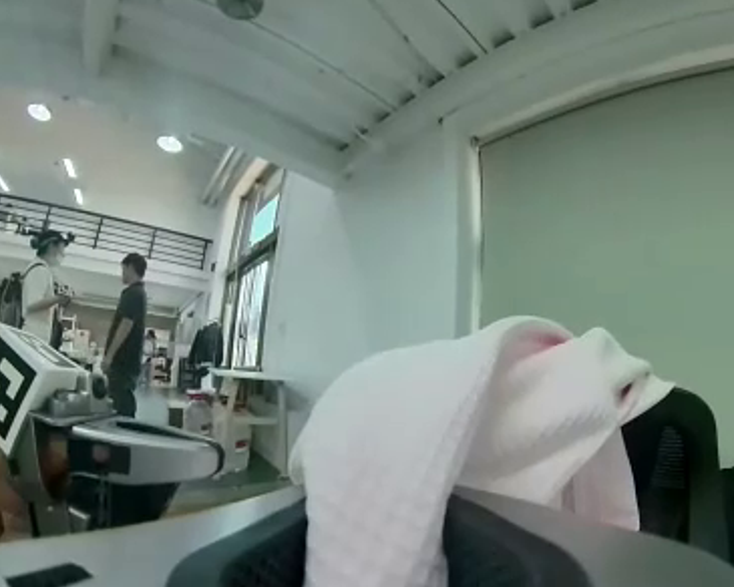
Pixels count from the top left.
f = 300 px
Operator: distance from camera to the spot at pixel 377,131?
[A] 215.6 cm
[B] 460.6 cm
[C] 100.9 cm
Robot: A
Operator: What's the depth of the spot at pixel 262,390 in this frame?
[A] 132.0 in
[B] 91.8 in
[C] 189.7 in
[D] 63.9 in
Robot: B
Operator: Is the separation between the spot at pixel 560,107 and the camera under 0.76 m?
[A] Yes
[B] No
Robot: B
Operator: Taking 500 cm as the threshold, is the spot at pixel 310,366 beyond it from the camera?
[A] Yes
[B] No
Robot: B
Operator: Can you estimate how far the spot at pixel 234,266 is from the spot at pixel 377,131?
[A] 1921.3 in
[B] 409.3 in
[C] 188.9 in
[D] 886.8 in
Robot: C
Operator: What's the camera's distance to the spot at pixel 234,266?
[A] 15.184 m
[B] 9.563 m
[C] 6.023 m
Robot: C
